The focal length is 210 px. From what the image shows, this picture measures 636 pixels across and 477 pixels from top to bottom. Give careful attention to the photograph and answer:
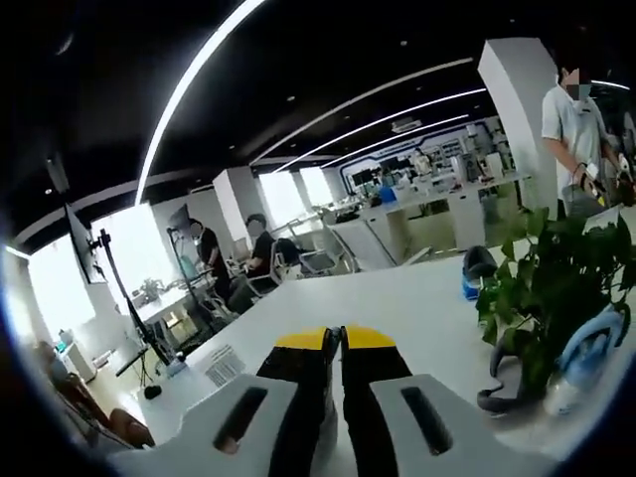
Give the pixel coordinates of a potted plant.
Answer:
(552,288)

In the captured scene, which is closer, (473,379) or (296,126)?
(473,379)

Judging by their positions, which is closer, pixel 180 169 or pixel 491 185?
pixel 491 185

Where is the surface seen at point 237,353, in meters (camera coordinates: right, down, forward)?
(-0.361, 0.478, 0.667)

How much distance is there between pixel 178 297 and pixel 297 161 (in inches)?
181.97

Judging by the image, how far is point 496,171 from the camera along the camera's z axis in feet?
6.90

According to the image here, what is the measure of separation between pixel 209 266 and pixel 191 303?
552 mm

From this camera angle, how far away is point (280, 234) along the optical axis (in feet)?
11.26

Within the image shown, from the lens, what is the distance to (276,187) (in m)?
5.46

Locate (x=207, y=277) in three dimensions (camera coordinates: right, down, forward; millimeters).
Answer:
(-1550, 586, 2309)

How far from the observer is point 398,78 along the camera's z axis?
2.88 meters

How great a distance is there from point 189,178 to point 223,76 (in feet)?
9.60

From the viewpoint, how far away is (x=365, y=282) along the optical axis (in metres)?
0.95

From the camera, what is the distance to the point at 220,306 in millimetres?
2272

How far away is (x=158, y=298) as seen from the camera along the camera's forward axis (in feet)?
7.33

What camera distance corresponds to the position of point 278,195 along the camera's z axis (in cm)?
546.6

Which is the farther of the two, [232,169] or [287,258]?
[232,169]

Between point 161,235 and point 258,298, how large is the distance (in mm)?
3259
